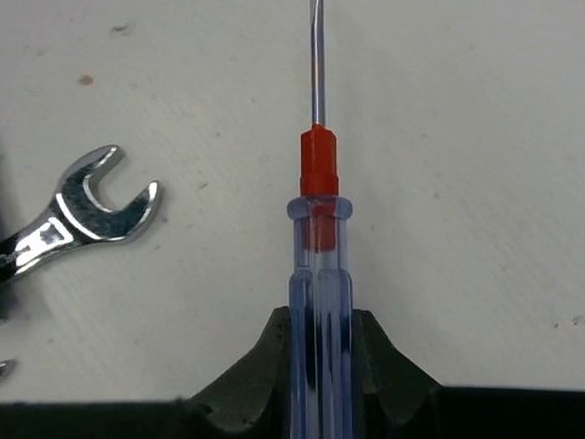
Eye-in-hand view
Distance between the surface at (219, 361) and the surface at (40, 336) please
69 mm

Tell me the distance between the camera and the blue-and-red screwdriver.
141 mm

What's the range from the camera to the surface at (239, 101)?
202 mm

